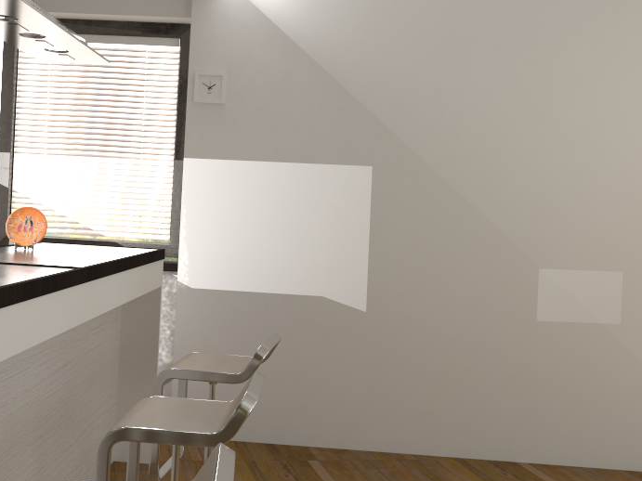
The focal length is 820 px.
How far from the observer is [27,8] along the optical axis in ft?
8.68

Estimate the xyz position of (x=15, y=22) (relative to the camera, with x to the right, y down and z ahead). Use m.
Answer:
(-1.09, -0.78, 2.87)

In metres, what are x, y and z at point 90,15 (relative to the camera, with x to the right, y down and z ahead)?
(-1.39, -1.36, 4.88)

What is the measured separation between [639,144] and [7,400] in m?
3.67

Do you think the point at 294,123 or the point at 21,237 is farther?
the point at 294,123

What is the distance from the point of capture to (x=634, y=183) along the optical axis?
477 centimetres

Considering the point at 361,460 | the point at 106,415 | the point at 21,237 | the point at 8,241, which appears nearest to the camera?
the point at 21,237

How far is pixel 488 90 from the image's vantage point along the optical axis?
4.75m

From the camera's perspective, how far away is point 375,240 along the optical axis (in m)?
4.78

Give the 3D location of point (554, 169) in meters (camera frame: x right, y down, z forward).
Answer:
(1.32, -0.40, 4.77)

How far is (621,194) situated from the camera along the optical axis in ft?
15.7

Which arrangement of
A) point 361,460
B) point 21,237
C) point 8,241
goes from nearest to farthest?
point 21,237 → point 361,460 → point 8,241

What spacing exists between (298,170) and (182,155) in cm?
78

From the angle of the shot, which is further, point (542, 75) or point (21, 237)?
point (542, 75)

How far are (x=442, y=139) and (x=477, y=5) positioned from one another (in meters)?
0.78

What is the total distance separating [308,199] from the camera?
4774 millimetres

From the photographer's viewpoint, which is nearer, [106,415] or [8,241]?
[106,415]

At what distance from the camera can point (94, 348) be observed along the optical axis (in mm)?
3760

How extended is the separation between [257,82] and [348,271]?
1.22m

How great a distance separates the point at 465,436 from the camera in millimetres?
4821

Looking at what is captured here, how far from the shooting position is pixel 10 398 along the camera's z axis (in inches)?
107

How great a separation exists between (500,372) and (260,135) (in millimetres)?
1941

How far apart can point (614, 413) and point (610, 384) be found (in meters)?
0.17
